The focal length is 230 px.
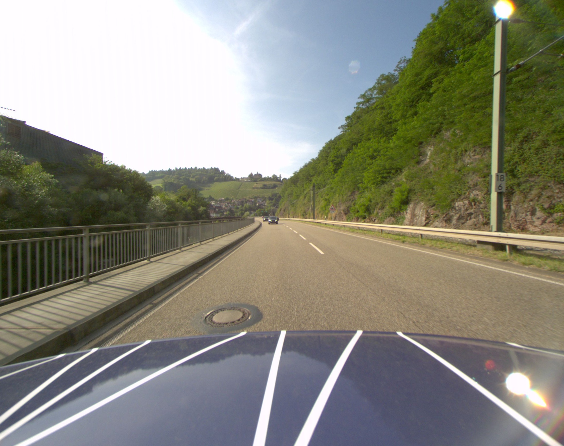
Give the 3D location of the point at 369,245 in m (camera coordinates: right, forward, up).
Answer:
(4.18, 10.68, -1.04)

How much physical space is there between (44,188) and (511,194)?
116ft

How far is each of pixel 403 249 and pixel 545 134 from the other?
36.5 ft

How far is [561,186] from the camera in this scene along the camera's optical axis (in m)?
10.8

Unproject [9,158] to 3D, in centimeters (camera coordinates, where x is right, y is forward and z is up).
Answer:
(-1879, 1568, 443)

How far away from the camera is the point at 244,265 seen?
26.1 feet

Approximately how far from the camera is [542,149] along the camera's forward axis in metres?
12.2

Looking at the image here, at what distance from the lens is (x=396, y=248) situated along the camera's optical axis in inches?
373

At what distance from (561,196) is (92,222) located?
41550 millimetres

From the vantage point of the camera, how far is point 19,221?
1746 centimetres

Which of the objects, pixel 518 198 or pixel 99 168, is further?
pixel 99 168

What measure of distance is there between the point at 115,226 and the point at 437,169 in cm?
3804

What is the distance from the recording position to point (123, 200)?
31726 mm

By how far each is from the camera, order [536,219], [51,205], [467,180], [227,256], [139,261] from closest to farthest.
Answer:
[139,261], [227,256], [536,219], [467,180], [51,205]

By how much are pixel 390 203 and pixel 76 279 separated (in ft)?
103

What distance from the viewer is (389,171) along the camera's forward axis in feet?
108

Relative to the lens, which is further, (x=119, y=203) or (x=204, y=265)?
(x=119, y=203)

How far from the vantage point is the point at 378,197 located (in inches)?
1311

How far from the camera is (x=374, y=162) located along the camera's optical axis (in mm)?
35286

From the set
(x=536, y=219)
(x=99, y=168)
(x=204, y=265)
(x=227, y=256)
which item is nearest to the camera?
(x=204, y=265)

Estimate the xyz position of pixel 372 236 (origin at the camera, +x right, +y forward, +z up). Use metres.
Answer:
(5.79, 14.33, -0.85)

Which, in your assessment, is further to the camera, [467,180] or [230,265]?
[467,180]

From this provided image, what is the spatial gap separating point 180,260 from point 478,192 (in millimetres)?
18900
